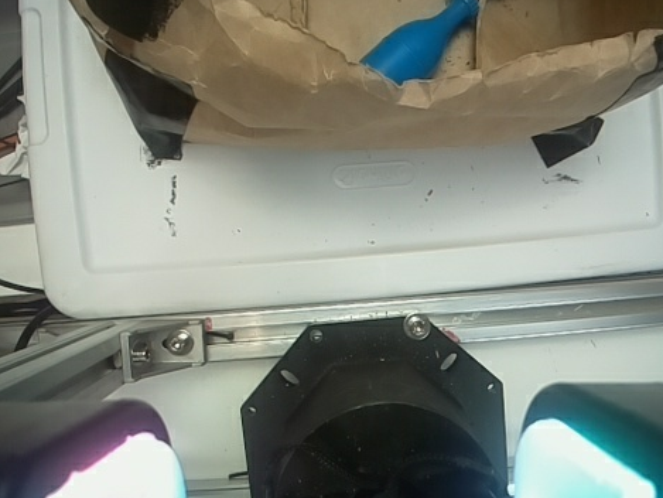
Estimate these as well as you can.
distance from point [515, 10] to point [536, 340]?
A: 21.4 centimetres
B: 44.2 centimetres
A
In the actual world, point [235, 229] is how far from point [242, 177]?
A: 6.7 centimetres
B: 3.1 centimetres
B
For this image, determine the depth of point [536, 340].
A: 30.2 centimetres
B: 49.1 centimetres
A
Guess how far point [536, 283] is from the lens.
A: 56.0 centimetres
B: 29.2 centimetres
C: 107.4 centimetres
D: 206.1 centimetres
B
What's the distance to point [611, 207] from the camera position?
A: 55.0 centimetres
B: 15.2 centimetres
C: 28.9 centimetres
C
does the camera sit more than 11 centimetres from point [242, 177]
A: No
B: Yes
B
